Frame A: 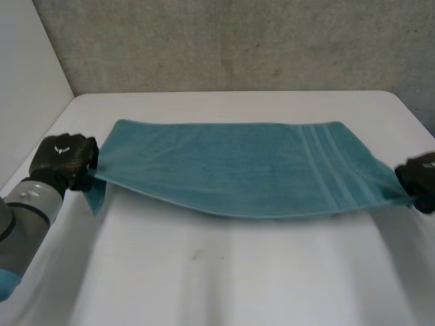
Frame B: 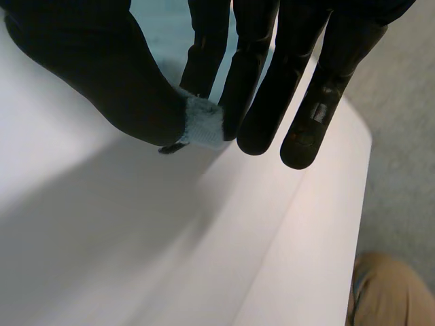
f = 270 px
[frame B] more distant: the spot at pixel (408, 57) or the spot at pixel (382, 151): spot at pixel (382, 151)
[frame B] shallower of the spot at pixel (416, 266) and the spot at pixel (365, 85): spot at pixel (365, 85)
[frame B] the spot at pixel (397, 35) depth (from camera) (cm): 55.2
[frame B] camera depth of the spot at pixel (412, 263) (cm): 78.8
